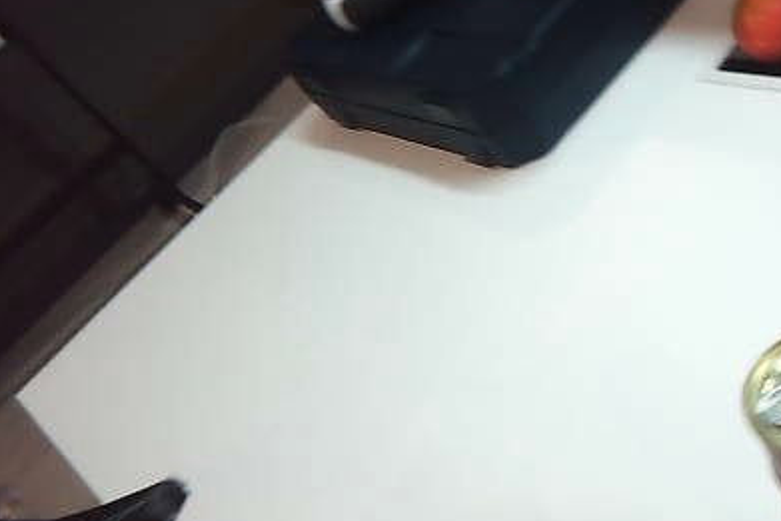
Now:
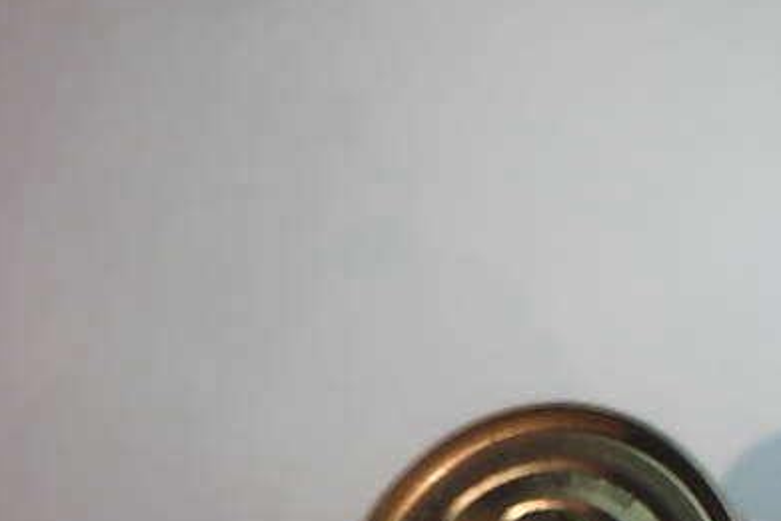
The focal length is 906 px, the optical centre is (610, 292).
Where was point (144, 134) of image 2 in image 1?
[484, 303]
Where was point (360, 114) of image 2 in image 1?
[632, 290]
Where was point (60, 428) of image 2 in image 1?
[429, 478]
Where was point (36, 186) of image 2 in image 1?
[407, 335]
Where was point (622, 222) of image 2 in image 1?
out of view
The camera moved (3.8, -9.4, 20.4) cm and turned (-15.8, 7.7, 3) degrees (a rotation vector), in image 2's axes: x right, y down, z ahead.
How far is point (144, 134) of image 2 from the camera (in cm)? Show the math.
Match in image 1: (484, 303)
Lens distortion: small
Without the rotation = (484, 303) rotated by (15.8, -7.7, -3) degrees = (343, 54)
Disparity in x = 343 - 144 = 199 px
Pixels from centre = 343 - 610 = -267 px
Depth = (focal length * move right - pixels from centre * move ahead) / disparity = (906 * 3.8 - (-267) * 20.4) / 199 = (3442.8 - (-5446.8)) / 199 = 8889.6 / 199 = 44.7 cm
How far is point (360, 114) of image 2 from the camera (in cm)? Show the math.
Match in image 1: (632, 290)
Lens distortion: small
Without the rotation = (632, 290) rotated by (15.8, -7.7, -3) degrees = (501, 34)
Disparity in x = 501 - 360 = 141 px
Pixels from centre = 501 - 610 = -109 px
Depth = (focal length * move right - pixels from centre * move ahead) / disparity = (906 * 3.8 - (-109) * 20.4) / 141 = (3442.8 - (-2223.6)) / 141 = 5666.4 / 141 = 40.2 cm
